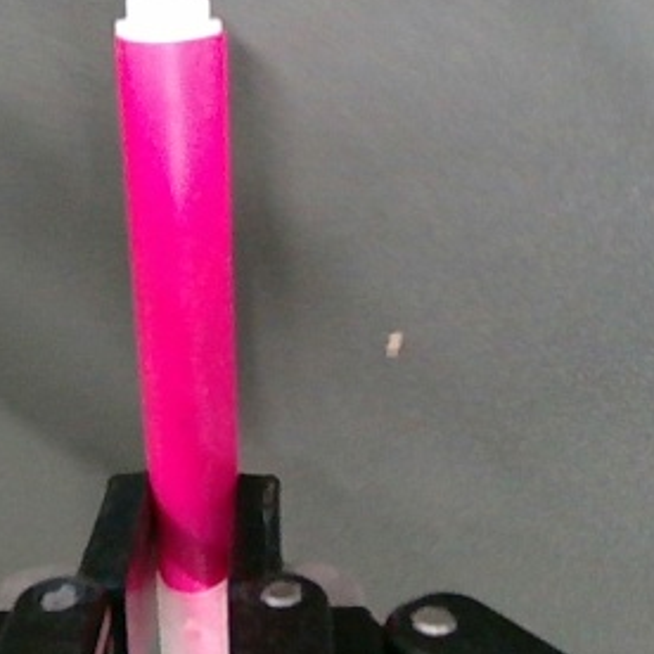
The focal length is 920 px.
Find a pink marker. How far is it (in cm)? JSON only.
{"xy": [169, 41], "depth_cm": 12.2}
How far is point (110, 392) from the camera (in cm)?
17.9
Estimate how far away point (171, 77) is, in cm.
12.3
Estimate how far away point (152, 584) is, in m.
0.161
